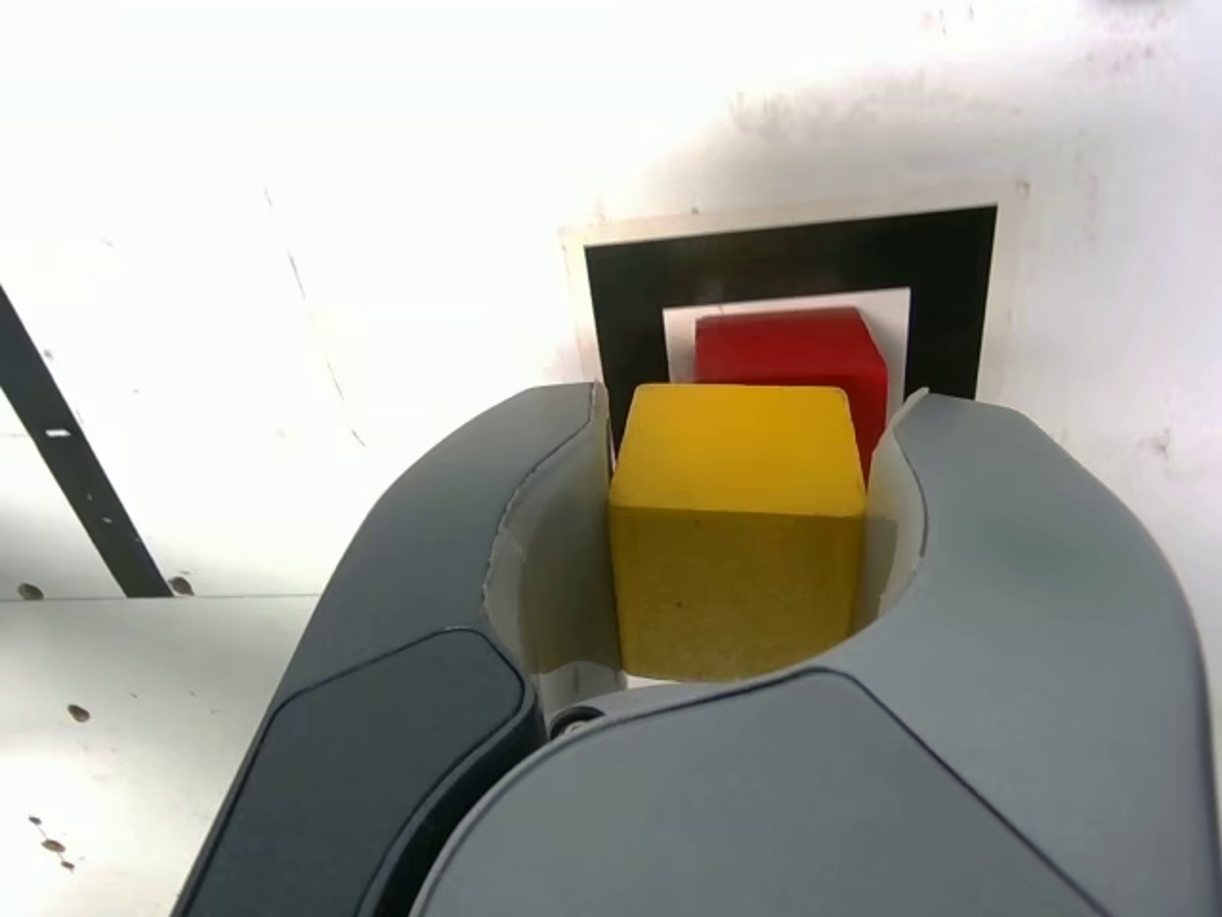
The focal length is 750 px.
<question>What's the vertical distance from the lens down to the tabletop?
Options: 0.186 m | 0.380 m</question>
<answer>0.186 m</answer>
